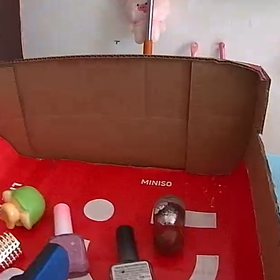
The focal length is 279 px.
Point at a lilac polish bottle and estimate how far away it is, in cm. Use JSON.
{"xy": [68, 240], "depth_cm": 21.5}
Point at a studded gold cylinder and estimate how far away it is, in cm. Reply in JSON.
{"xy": [5, 248], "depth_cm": 19.5}
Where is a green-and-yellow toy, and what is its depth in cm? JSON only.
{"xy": [24, 206], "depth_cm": 22.9}
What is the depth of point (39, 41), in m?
1.133
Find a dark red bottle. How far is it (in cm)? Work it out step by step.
Pixel: (168, 229)
Edges: (153, 225), (183, 227)
Size in pixels = √((183 - 153)² + (227 - 225)²) = 30 px
Real size ≈ 2.7 cm
Depth = focal length × real size / size in pixels = 279 × 2.7 / 30 = 25.1 cm
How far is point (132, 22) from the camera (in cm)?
95.2
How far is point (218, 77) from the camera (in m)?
0.265
